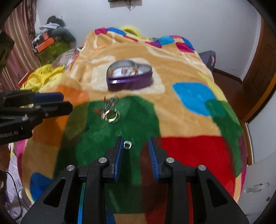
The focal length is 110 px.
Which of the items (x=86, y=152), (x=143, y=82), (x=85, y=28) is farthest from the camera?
(x=85, y=28)

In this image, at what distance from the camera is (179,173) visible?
0.206 ft

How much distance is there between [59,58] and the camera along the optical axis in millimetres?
871

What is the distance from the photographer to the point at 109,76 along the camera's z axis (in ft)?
0.638

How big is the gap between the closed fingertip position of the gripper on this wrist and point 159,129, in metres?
0.040

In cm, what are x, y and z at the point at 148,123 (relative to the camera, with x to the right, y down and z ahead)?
(2.0, 1.4, 15.2)

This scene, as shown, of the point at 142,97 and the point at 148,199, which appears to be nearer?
the point at 148,199

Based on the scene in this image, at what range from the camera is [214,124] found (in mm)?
141

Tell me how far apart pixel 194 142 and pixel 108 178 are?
11.6 cm

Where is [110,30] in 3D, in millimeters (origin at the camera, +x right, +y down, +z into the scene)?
(-162, -561, 537)

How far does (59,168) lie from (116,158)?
0.099 metres

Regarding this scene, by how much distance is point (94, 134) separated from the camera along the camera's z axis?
148 millimetres

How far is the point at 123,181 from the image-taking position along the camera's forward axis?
106mm

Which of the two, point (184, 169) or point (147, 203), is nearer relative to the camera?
point (184, 169)

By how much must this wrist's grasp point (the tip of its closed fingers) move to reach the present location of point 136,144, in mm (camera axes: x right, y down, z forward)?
(1, 4, 7)

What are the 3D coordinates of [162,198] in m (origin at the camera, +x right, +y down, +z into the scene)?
(0.031, 0.095, 0.090)

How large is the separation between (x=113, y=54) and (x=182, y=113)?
28.4 cm

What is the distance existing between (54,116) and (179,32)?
5.070ft

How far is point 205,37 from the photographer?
36.26 inches

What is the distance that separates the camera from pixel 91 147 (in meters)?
0.134

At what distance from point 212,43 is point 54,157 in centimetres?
180.3

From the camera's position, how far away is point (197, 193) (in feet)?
0.154

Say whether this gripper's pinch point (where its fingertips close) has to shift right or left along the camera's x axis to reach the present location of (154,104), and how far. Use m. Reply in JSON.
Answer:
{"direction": "right", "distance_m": 0.030}

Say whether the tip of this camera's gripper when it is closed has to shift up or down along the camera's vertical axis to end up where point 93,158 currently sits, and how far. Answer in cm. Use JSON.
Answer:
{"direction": "down", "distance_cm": 2.2}

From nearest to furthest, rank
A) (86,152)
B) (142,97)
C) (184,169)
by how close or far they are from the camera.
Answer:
(184,169), (86,152), (142,97)

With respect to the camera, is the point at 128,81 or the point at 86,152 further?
the point at 128,81

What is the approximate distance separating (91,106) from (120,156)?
127 millimetres
